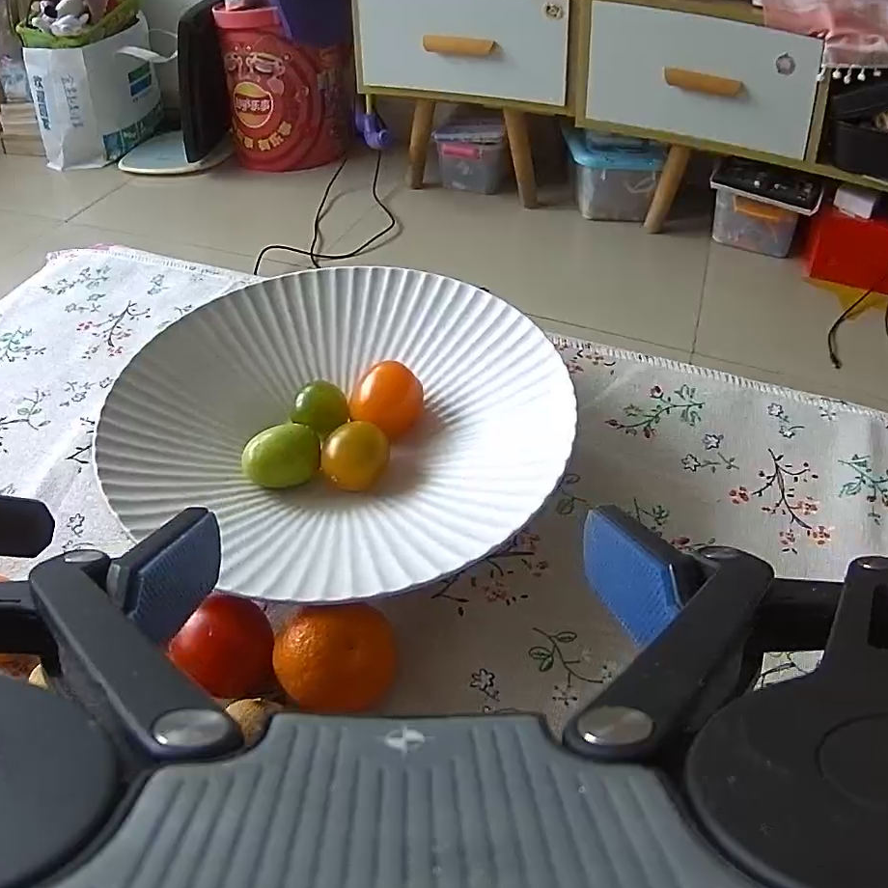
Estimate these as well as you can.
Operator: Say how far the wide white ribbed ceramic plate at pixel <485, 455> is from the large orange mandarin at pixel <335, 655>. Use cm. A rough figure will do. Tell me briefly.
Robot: Looks like 11 cm.
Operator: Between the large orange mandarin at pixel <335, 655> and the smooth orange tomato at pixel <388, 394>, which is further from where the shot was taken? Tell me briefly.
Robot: The smooth orange tomato, I'd say.
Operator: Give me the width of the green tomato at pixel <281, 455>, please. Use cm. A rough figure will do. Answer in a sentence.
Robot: It measures about 3 cm.
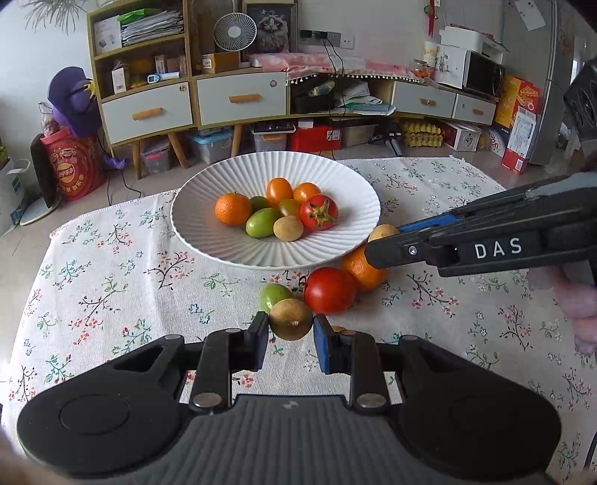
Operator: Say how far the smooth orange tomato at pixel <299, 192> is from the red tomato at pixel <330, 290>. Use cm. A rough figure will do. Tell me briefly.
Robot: Looks like 13 cm.
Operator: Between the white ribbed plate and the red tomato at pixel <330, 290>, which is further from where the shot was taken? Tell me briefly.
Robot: The white ribbed plate, I'd say.
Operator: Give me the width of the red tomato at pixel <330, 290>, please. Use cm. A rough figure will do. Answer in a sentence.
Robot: It measures about 4 cm.
